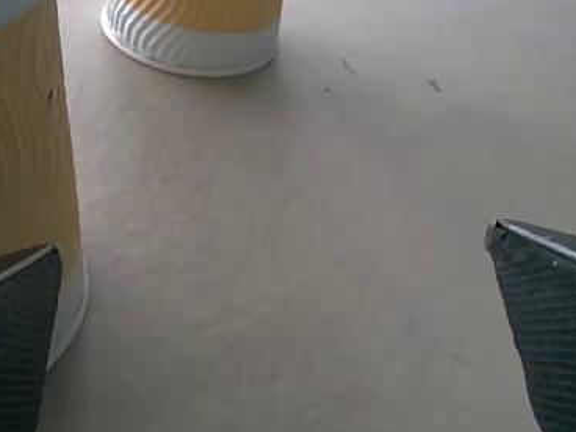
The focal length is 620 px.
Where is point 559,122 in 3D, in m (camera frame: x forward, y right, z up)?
(0.274, 0.114, 0.039)

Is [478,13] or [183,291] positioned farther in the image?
[478,13]

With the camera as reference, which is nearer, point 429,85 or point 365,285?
point 365,285

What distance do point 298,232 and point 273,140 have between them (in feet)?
0.15

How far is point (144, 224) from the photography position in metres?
0.17

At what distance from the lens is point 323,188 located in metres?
0.20

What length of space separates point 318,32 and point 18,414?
236mm

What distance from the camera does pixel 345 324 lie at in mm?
162

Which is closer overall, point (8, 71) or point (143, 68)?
point (8, 71)

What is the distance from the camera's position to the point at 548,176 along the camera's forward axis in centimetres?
24.1

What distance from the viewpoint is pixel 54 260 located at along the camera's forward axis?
0.327ft

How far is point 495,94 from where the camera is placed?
0.28 m

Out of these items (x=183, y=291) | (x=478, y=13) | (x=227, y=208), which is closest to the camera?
(x=183, y=291)

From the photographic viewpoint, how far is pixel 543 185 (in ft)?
0.77

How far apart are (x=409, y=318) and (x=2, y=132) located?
116 mm

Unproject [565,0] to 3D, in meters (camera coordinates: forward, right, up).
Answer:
(0.384, 0.162, 0.127)

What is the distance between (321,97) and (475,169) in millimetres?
62

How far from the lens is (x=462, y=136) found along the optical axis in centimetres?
24.7

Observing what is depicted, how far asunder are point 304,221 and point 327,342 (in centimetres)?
4.3

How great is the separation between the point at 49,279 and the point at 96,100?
0.12 meters

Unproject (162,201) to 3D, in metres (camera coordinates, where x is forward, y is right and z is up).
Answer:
(0.177, -0.036, 0.004)

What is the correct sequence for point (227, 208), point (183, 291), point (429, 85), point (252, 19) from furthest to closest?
point (429, 85) > point (252, 19) > point (227, 208) > point (183, 291)

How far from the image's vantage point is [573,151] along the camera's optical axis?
0.26m
